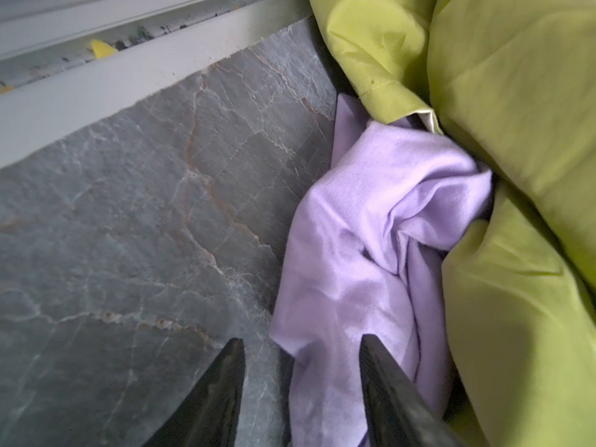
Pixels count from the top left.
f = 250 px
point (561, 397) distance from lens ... 0.09 m
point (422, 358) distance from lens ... 0.13 m
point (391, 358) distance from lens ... 0.08 m
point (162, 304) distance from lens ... 0.09 m
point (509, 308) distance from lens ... 0.10 m
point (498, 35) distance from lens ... 0.10 m
